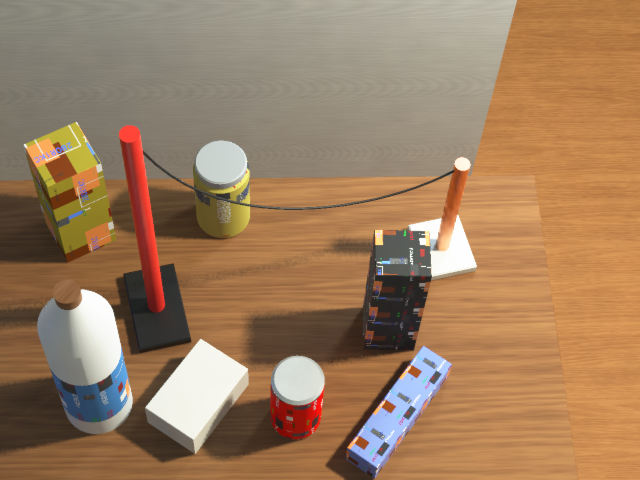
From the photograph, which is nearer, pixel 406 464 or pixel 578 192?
pixel 406 464

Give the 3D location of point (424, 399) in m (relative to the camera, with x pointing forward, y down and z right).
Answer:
(1.631, 0.205, 0.135)

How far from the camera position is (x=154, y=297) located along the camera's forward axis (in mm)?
1669

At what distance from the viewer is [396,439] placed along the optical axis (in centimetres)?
160.2

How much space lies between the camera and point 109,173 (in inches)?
94.80

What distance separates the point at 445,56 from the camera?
7.008 feet

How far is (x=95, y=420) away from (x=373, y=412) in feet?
1.154

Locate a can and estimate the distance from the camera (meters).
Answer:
(296, 397), 1.537 meters

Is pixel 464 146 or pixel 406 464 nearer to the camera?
pixel 406 464

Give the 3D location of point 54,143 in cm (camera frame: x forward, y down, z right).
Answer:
(161.9, -12.3, -33.9)

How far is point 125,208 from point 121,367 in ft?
1.098

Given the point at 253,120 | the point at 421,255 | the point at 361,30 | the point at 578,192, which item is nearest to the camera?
the point at 421,255

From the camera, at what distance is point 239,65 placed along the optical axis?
84.11 inches

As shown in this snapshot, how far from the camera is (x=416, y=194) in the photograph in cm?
183.5

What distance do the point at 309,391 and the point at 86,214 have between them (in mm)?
395

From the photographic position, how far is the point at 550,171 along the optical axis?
107.03 inches

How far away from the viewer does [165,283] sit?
1729 millimetres

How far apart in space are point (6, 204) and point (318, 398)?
22.23 inches
